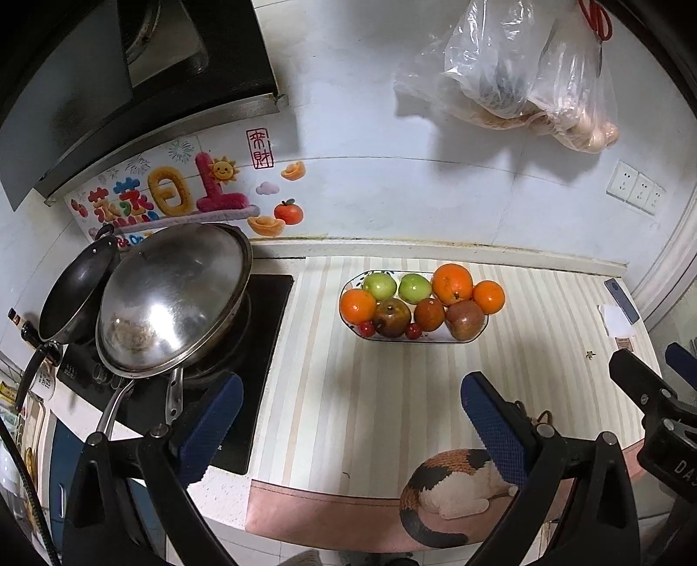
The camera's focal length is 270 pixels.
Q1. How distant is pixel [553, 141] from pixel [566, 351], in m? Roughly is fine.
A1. 0.41m.

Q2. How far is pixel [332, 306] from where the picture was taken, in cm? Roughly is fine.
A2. 50cm.

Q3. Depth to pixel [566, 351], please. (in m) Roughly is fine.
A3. 0.41m.

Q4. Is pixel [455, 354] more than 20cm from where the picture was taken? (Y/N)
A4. Y.

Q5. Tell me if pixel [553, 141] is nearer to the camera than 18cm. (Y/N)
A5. N.

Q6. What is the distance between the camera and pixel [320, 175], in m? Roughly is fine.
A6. 0.44m.

